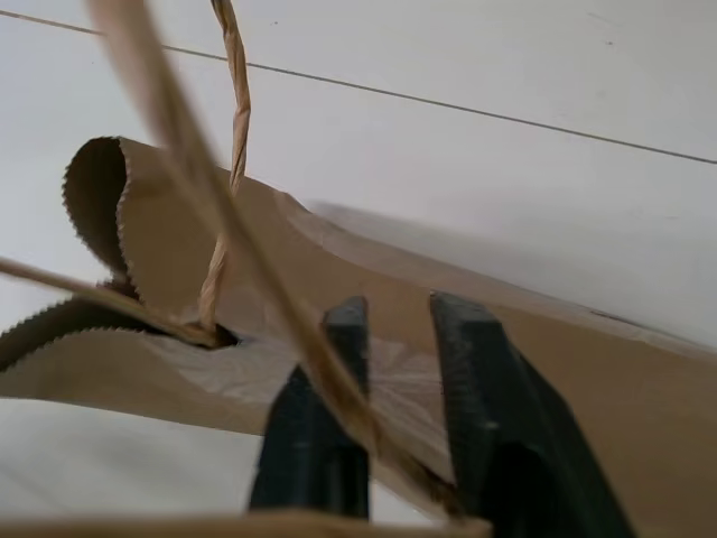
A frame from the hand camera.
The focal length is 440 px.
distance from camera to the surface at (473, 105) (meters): 0.255
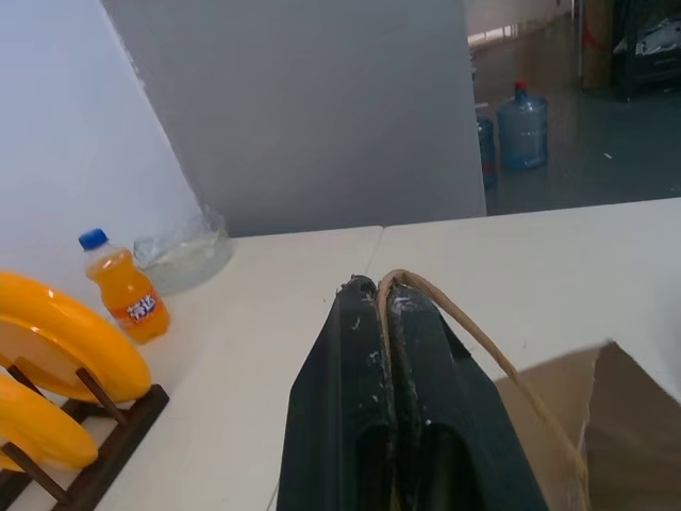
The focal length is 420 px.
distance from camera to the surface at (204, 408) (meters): 0.442
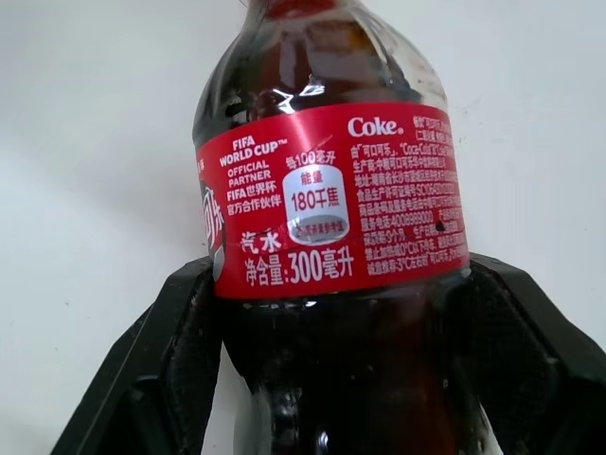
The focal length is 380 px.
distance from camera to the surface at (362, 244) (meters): 0.066
